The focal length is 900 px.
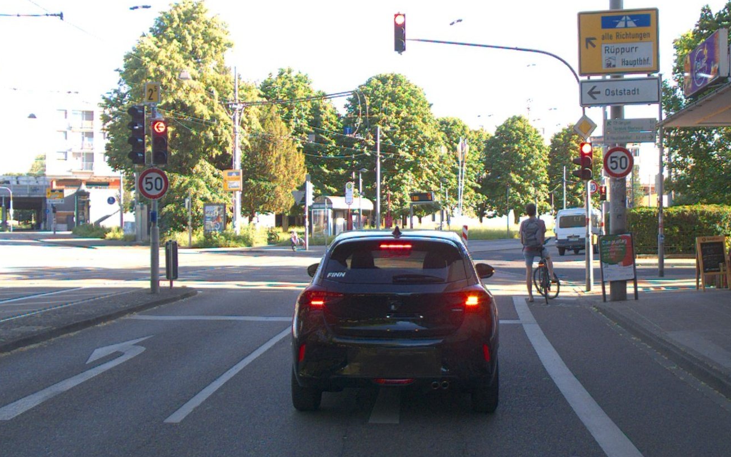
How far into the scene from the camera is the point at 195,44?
59352mm

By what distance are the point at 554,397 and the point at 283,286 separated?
13.9 metres

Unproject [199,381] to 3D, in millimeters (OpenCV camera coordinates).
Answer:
(-1583, 1392, 8763)

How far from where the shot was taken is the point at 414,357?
22.6 feet

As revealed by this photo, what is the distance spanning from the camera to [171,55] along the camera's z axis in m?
58.2

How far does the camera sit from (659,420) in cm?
696

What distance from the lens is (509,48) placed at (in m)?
20.5

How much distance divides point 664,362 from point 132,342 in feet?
21.3

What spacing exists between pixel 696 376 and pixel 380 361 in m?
3.89

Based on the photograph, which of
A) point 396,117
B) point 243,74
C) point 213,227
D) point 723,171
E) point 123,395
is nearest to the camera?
point 123,395

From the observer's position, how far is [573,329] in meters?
13.1

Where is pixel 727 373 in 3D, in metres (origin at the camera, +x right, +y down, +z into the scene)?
(3.44, 1.32, 8.37)

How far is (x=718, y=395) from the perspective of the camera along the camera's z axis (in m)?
7.98

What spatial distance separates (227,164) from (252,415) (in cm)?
5851

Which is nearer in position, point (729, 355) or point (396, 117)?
point (729, 355)

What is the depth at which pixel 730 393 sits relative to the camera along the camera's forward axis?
26.3 feet

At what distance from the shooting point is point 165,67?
57.0m

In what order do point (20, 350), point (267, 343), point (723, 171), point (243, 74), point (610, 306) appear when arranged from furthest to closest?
point (243, 74) → point (723, 171) → point (610, 306) → point (267, 343) → point (20, 350)

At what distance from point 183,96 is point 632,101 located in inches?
1780

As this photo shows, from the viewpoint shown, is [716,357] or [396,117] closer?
[716,357]

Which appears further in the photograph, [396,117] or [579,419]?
[396,117]

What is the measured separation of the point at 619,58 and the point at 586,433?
1190cm

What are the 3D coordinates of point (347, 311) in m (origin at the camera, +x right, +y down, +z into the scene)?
(-0.14, 0.62, 7.07)
